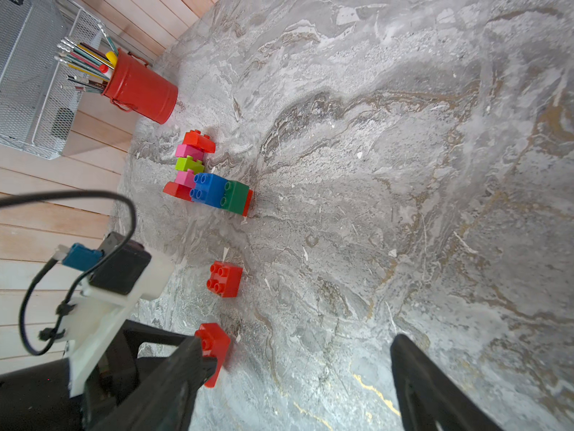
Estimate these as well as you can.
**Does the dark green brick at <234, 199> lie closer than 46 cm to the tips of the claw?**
Yes

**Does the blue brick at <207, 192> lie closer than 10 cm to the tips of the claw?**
No

